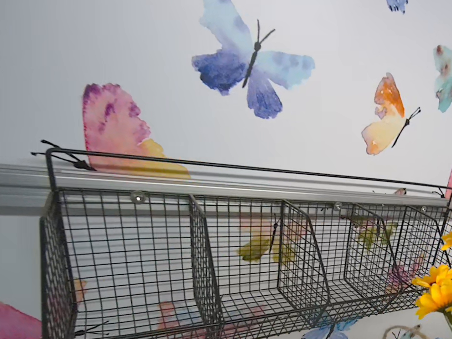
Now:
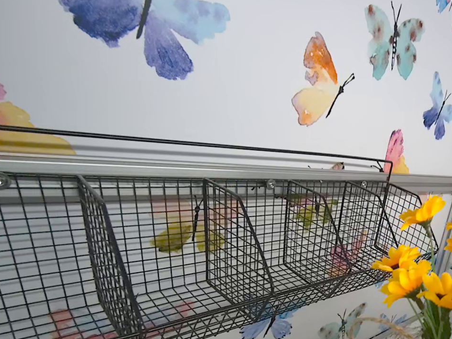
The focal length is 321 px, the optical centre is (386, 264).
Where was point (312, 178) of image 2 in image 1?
[375, 202]
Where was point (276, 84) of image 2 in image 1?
[348, 120]
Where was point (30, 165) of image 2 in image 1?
[159, 186]
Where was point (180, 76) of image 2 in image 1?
[271, 116]
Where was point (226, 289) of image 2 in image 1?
[292, 296]
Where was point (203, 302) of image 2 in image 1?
[272, 305]
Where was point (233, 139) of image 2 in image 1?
[309, 166]
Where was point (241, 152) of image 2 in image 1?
[314, 178]
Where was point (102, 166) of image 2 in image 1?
[208, 188]
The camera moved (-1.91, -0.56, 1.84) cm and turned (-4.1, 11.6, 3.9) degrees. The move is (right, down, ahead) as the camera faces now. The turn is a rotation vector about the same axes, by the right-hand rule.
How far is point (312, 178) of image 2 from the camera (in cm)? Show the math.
Match in image 1: (375, 202)
Lens distortion: small, but non-square pixels can throw off triangulation
Estimated depth ≈ 47.9 cm
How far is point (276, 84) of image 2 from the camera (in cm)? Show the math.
Match in image 1: (348, 120)
Lens distortion: small, but non-square pixels can throw off triangulation
Estimated depth ≈ 42.5 cm
